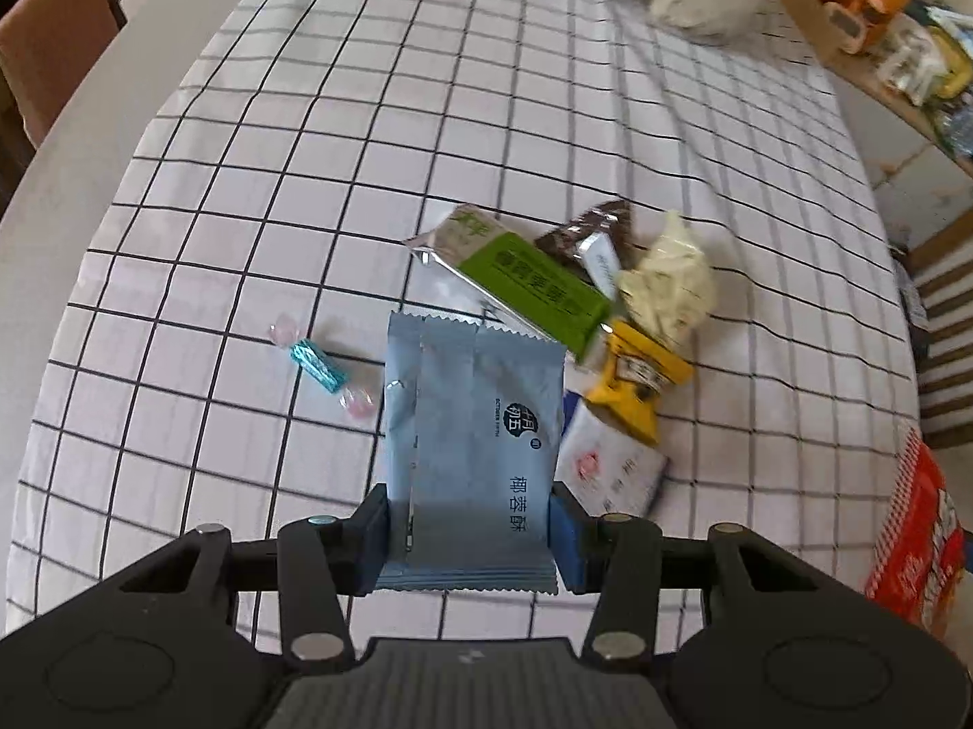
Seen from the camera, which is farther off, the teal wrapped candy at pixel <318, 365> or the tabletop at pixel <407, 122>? the tabletop
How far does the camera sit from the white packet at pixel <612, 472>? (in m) 0.257 m
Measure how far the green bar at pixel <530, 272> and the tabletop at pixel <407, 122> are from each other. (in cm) 14.6 cm
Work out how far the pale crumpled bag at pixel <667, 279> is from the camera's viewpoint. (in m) 0.263 m
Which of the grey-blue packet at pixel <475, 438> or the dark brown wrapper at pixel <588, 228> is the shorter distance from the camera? the grey-blue packet
